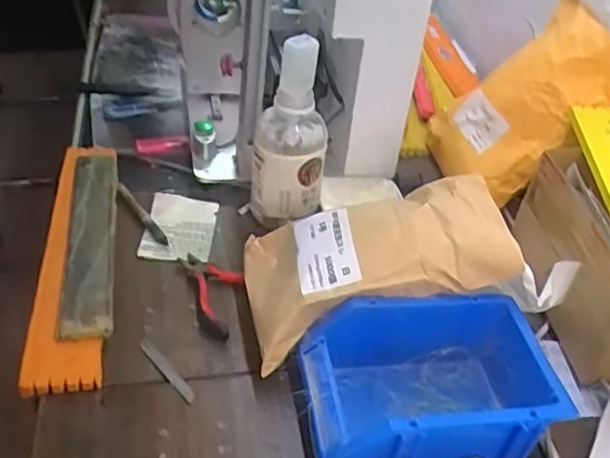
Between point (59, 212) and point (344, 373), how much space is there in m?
0.363

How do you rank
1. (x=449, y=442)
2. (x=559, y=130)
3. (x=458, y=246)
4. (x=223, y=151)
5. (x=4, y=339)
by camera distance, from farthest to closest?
(x=4, y=339) → (x=223, y=151) → (x=559, y=130) → (x=458, y=246) → (x=449, y=442)

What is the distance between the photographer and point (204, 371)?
1.740 feet

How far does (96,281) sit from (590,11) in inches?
22.65

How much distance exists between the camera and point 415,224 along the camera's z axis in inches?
20.22

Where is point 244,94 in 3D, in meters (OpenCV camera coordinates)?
(-0.074, -0.163, 0.763)

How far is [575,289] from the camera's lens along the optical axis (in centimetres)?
55.6

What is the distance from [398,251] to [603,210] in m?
0.188

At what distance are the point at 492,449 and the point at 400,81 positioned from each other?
0.408 metres

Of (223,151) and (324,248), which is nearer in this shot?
(324,248)

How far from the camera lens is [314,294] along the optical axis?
1.663ft

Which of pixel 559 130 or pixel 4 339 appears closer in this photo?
pixel 559 130

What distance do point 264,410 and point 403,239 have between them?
0.586ft

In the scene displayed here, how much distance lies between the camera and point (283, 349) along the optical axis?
52.0 centimetres

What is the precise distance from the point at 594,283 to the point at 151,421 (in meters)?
0.378

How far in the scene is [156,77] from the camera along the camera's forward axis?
0.984 metres

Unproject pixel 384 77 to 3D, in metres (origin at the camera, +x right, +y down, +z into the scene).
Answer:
(0.088, -0.169, 0.703)

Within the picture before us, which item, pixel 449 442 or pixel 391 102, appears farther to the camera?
pixel 391 102

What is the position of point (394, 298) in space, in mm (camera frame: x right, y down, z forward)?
(73, 57, 517)

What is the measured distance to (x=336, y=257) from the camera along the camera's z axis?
0.526 metres

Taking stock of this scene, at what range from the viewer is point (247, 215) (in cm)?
71.3

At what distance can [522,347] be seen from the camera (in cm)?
52.9

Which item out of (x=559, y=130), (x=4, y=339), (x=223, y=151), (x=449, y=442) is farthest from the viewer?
(x=4, y=339)
